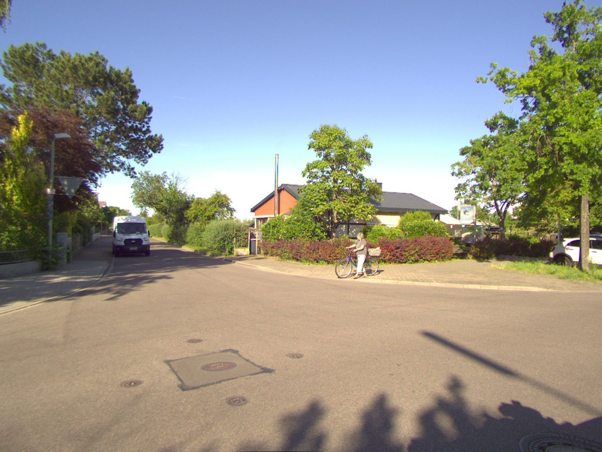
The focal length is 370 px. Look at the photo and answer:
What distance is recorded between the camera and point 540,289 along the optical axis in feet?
37.3

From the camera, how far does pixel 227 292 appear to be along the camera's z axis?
28.2 ft

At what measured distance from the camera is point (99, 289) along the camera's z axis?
908cm

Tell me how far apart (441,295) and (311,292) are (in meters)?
3.31

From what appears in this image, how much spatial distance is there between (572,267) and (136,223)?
76.2 ft

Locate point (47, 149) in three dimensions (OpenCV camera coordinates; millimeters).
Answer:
(-10078, -2919, 14234)

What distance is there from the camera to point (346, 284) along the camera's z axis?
10.8 m

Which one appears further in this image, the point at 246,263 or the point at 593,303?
the point at 246,263

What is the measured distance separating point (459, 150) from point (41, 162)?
713 inches

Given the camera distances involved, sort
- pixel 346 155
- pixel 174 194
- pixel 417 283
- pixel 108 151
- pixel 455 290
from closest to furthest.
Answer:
pixel 455 290, pixel 417 283, pixel 346 155, pixel 108 151, pixel 174 194

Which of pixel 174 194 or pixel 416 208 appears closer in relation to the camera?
pixel 416 208

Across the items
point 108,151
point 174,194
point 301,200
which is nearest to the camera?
point 301,200

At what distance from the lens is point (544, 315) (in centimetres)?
746

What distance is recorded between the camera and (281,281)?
35.9ft

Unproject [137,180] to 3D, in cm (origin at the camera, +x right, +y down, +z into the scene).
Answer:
(-2366, -637, 5236)

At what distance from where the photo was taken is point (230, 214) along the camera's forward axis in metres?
29.6

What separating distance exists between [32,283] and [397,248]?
14579 mm

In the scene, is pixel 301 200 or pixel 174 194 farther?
pixel 174 194

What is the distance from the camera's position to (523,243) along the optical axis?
26468 mm

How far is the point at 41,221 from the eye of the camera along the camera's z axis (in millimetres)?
12444

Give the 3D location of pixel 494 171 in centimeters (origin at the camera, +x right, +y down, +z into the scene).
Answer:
(797, -217, 1584)

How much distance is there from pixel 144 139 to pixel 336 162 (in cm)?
1539

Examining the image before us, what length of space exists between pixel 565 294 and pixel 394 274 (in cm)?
486
